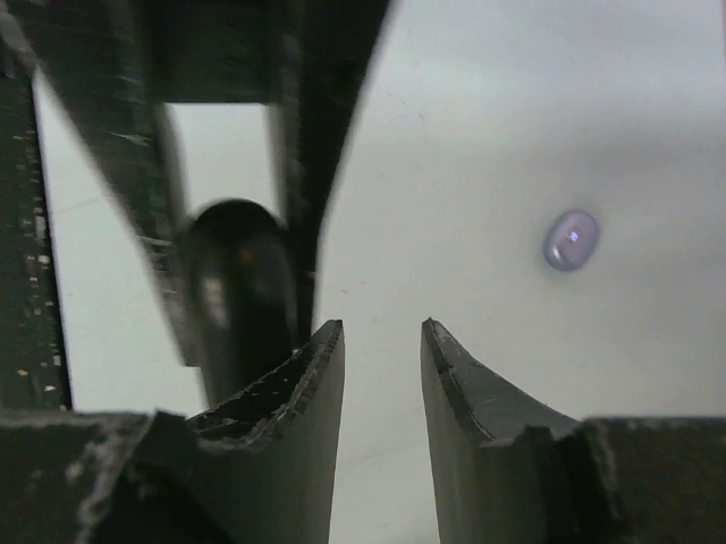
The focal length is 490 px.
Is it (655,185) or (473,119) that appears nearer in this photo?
(473,119)

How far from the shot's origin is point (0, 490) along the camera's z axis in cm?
3.2

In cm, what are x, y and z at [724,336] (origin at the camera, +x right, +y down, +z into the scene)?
(42.8, 7.6, 55.4)

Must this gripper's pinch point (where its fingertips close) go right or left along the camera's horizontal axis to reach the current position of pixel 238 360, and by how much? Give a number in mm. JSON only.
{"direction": "left", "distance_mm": 34}

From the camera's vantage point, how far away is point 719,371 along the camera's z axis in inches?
21.78

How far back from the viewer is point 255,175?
1.348 feet

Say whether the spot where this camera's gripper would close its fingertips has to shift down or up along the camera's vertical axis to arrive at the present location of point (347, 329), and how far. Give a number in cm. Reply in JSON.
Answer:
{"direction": "down", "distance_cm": 3.3}

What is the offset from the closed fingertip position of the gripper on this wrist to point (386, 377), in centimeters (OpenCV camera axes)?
(1.5, 7.8, 29.3)

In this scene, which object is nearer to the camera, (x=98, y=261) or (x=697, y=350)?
(x=98, y=261)

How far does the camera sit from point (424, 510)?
452 millimetres

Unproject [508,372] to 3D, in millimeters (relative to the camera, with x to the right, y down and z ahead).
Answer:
(144, 99, 475)

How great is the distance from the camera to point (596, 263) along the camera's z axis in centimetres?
50.3

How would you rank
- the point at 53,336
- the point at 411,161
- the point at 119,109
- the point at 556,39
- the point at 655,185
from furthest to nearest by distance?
the point at 655,185 > the point at 556,39 > the point at 411,161 > the point at 53,336 > the point at 119,109

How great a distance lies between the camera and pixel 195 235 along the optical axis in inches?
4.35

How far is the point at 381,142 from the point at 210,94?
31.3 cm

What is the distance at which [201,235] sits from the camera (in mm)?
109

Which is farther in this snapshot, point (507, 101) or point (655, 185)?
point (655, 185)

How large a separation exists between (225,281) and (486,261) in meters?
0.391

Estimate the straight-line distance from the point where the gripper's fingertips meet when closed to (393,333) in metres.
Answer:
0.298

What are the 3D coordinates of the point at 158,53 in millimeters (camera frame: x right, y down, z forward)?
(-51, -55, 124)

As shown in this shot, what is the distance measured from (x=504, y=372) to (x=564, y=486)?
1.506 ft

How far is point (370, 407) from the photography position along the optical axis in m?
0.438

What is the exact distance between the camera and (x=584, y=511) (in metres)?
0.036

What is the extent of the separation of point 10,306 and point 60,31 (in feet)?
1.158

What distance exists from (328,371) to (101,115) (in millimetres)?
68

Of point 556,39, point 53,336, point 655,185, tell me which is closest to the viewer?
point 53,336

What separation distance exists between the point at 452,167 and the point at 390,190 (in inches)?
2.60
